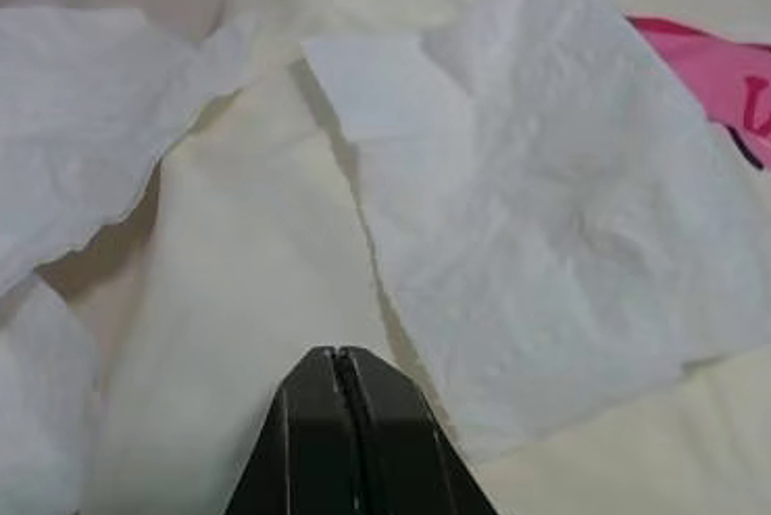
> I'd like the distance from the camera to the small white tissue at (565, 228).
~15.1 cm
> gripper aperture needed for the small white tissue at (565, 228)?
~6.4 cm
